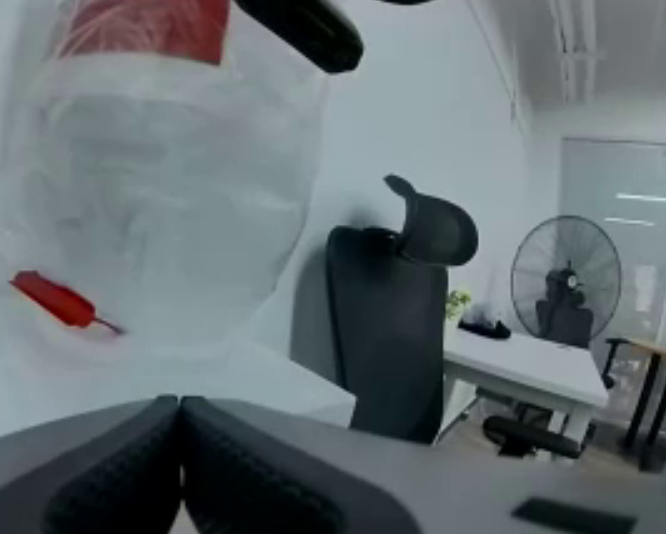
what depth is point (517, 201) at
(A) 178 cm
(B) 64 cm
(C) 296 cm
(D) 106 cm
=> (C) 296 cm
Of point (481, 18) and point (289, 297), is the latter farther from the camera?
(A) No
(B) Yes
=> (A) No
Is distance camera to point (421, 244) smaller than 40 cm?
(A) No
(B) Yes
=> (A) No
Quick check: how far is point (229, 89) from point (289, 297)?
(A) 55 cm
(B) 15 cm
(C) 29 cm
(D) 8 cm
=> (A) 55 cm
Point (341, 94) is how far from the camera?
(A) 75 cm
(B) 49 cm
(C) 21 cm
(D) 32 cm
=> (A) 75 cm
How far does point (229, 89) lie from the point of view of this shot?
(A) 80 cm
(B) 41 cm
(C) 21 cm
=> (C) 21 cm
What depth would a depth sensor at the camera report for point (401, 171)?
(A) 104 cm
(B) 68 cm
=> (A) 104 cm
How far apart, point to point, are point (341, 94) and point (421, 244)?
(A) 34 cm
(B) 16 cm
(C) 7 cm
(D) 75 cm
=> (A) 34 cm
